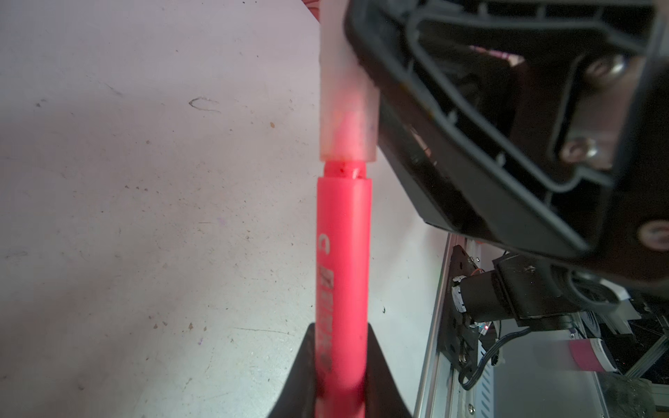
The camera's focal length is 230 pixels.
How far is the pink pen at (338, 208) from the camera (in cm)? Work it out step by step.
Actual size ~ 1.4 cm
Edges: (317, 208), (370, 209)
Size in the image = sqrt((370 - 317)**2 + (209 - 208)**2) = 53 px
Depth = focal length * actual size / size in the image = 230 * 1.4 / 53 = 6.1 cm
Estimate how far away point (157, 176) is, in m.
0.192
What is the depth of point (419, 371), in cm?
27.1
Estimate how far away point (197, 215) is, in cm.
19.8
